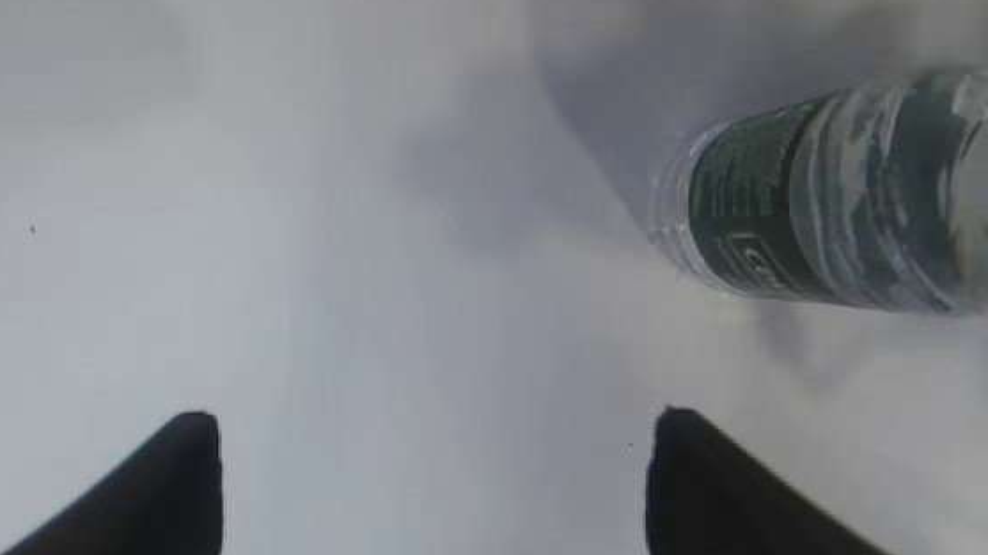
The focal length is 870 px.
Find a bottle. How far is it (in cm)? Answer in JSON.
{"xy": [843, 197], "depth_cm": 19.4}
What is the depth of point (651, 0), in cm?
29.0
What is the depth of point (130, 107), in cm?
26.3
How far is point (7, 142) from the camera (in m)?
0.258
